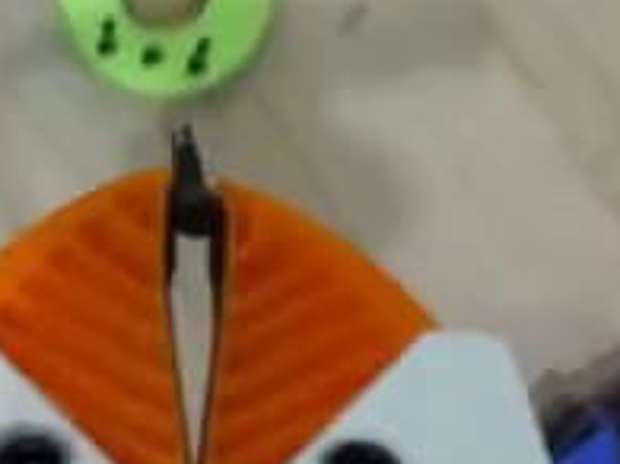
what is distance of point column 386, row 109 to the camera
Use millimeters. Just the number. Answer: 517
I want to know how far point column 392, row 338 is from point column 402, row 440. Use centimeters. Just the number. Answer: 2.1
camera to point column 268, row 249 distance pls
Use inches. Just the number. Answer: 6.5
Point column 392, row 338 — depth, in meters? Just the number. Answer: 0.147
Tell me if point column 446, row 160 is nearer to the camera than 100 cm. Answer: yes
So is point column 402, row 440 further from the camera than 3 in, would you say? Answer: yes
